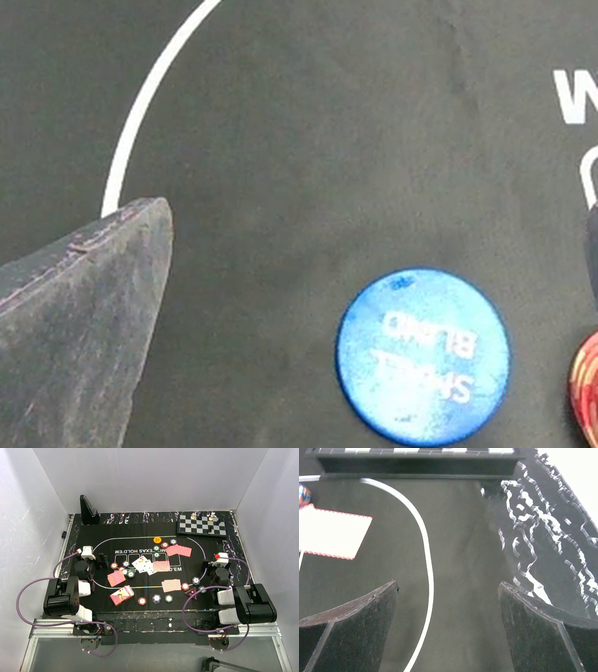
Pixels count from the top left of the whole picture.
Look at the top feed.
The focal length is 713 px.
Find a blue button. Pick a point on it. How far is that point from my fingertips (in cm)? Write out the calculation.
Where the fingertips would meet: pixel (378, 217), depth: about 14.9 cm
Blue button: pixel (422, 356), depth: about 19.8 cm
Forward = object depth - fingertip depth = 19.8 - 14.9 = 4.9 cm
Right of the fingertips: about 1.2 cm
Down from the fingertips: about 4.5 cm
Straight-line distance = sqrt(forward^2 + right^2 + down^2) = sqrt(4.9^2 + 1.2^2 + 4.5^2) = 6.8 cm
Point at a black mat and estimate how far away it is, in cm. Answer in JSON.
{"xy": [274, 53], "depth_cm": 24.8}
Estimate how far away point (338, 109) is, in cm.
23.9
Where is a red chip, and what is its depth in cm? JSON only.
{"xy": [596, 406], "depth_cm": 18.6}
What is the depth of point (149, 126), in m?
0.229
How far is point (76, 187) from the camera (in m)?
0.216
